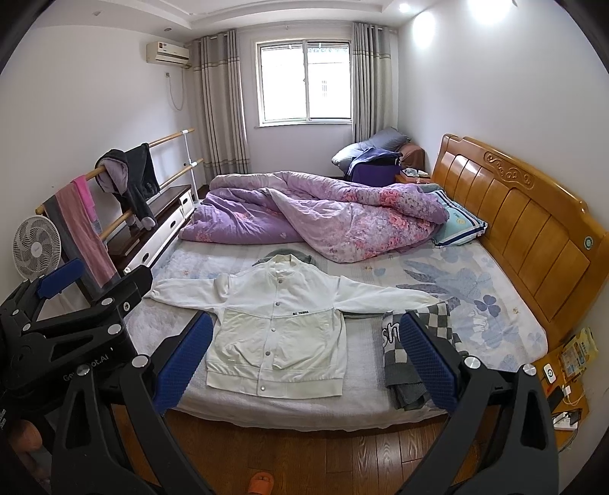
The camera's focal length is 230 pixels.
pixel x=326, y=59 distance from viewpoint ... 250.0 cm.
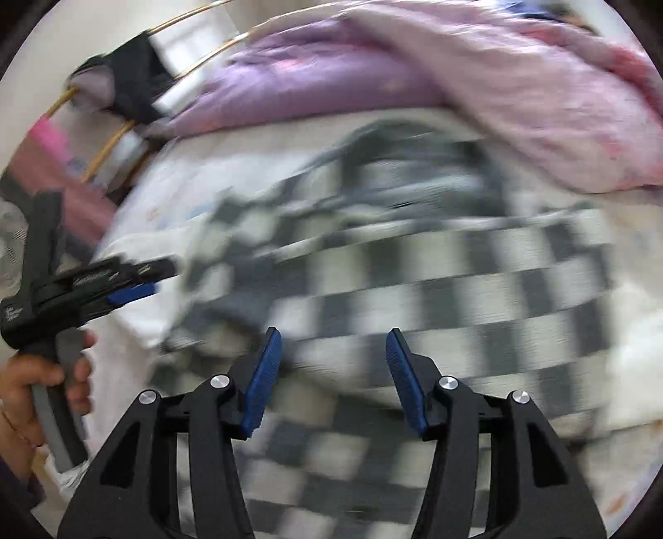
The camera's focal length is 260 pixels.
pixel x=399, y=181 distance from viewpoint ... 30.8 cm.
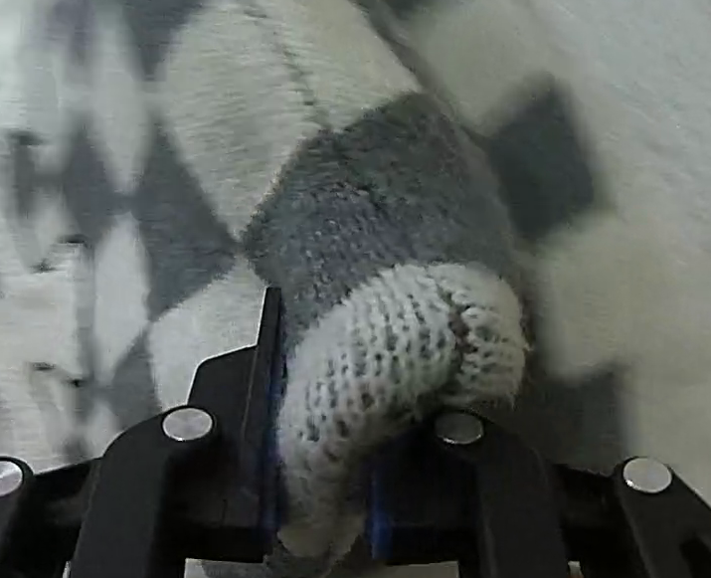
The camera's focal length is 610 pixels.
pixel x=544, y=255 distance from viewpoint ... 21.9 cm.
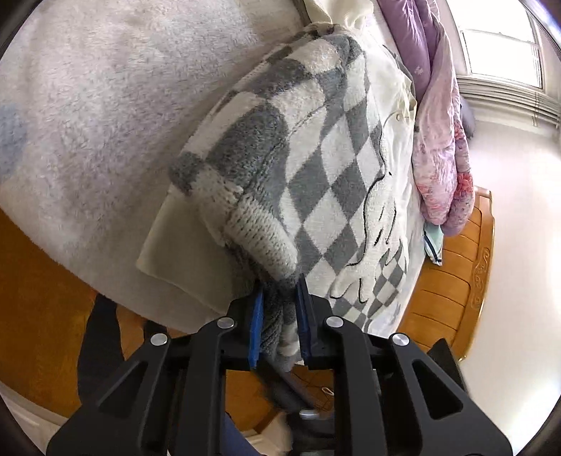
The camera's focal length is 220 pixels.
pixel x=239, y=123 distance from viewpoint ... 10.1 cm.
